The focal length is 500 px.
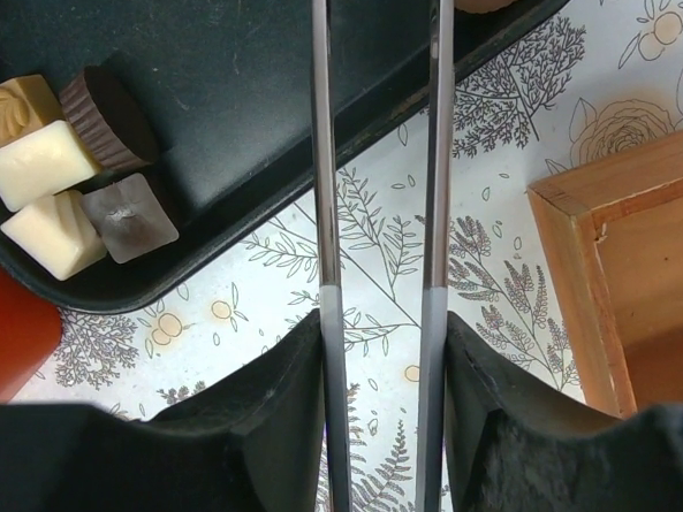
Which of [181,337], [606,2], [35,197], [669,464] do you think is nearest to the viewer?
[669,464]

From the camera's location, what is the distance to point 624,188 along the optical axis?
0.147m

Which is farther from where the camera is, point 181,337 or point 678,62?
point 181,337

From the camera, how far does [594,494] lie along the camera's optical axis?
4.3cm

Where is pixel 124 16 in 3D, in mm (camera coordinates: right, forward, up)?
(-75, 181, 84)

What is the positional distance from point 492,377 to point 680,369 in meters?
0.145

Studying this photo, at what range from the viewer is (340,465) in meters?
0.117

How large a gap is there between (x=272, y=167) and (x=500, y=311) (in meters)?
0.111

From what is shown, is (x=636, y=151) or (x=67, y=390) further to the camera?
(x=67, y=390)

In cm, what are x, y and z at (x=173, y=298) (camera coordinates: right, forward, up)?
(-7.0, 21.7, -1.8)

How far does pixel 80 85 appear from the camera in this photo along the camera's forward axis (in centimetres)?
17.0

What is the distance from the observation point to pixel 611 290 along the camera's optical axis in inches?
7.72

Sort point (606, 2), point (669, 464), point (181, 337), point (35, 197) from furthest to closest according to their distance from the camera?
point (181, 337) > point (35, 197) > point (606, 2) > point (669, 464)

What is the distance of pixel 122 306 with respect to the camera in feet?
0.625

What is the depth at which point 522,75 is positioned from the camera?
0.176 meters

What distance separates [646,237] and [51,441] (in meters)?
0.209

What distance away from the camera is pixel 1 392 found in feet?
0.640

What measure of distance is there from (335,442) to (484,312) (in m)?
0.111

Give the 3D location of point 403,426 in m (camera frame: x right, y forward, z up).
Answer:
(0.029, 0.230, -0.079)

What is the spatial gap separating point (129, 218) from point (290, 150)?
0.063 metres

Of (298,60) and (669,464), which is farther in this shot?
(298,60)

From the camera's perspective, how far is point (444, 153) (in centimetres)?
12.2

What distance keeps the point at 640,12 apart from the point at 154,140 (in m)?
0.181
